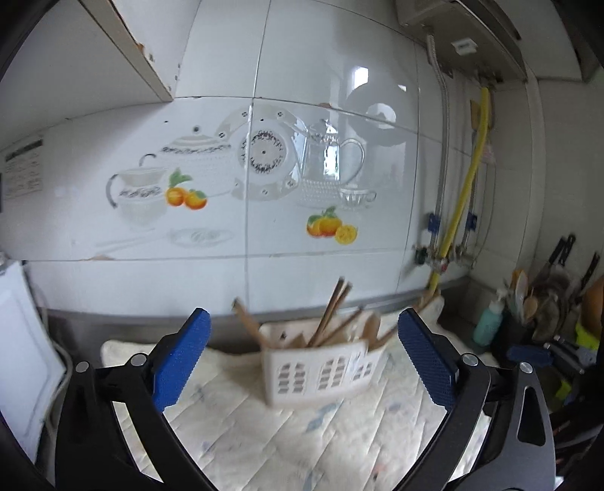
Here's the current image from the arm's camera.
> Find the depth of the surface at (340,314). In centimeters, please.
Estimated at 43.5 cm.
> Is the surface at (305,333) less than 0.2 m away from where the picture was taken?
No
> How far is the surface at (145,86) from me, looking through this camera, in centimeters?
I'd say 17.9 cm.
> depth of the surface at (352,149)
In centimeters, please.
I'd estimate 37.0 cm.
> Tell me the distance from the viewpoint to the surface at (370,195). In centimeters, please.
Approximately 40.6 cm.
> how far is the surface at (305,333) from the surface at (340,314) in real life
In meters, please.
Somewhere around 0.116 m.
